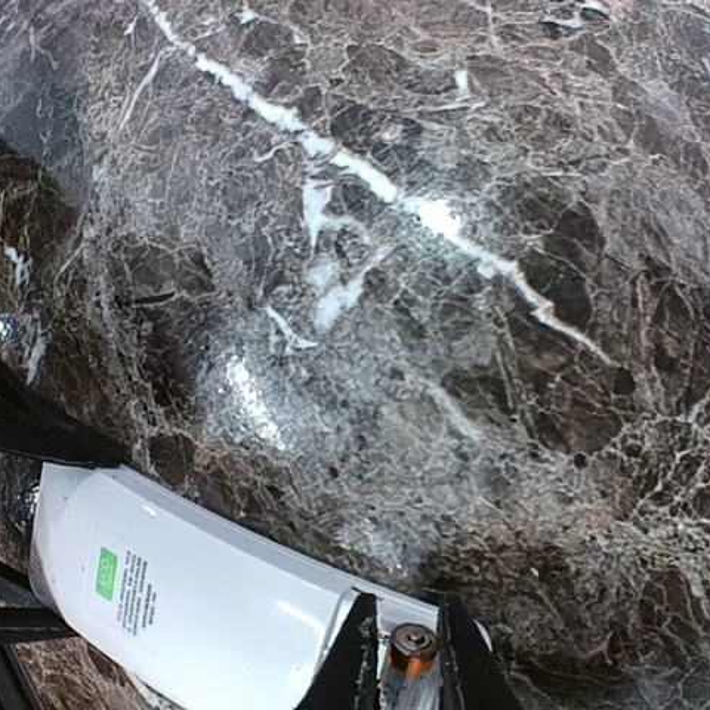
So to get the battery to the green sticker, are we moving it closer to the camera or farther from the camera?
Farther.
If the gripper wants to steer clear of the green sticker, which way should it move laterally?
Right.
In the frame, is the battery to the right or to the left of the green sticker?
Right.
